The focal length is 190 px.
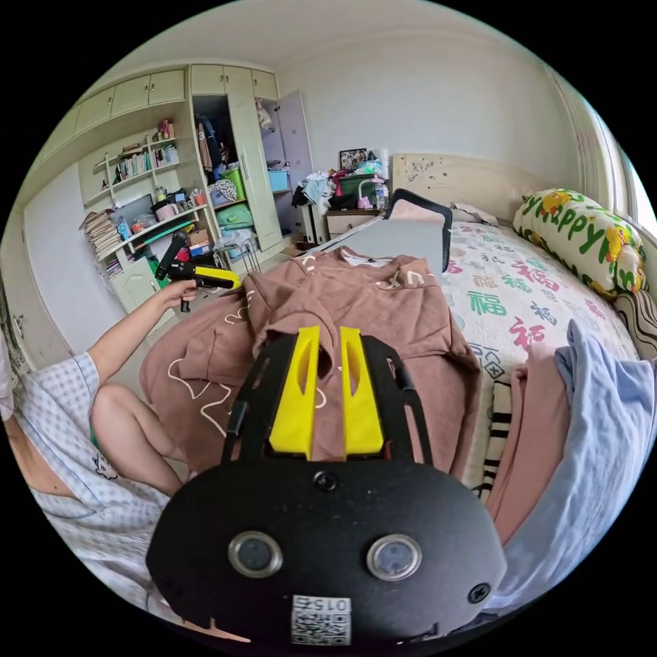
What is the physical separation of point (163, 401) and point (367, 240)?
39.84 inches

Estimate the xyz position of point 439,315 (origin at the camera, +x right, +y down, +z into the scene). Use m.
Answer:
(0.222, -0.037, 0.354)

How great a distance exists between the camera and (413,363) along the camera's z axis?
0.29m

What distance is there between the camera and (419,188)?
1.60 metres

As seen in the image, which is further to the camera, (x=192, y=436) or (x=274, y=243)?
(x=274, y=243)

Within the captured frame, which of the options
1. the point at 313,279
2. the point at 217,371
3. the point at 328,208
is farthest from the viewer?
the point at 328,208

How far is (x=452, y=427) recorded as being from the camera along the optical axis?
0.21 meters

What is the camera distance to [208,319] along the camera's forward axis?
456 millimetres

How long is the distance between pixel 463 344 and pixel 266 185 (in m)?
2.88

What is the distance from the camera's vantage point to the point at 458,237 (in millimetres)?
924

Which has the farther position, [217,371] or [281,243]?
[281,243]

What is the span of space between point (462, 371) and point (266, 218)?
9.203 feet

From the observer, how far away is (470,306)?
1.349 feet

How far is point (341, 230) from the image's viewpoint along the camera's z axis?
192.0 cm

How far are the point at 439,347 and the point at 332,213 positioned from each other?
81.03 inches

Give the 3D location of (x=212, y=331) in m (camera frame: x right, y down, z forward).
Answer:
(-0.272, -0.005, 0.397)

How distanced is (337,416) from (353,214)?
202.0 centimetres

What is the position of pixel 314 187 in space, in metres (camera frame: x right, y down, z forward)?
(-0.178, -1.610, 1.780)

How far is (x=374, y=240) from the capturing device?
896 mm

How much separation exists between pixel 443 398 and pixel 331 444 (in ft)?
0.56

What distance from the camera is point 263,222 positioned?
2262 mm

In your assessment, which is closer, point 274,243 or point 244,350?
point 244,350

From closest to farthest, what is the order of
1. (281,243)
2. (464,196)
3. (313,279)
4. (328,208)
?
(313,279), (464,196), (328,208), (281,243)
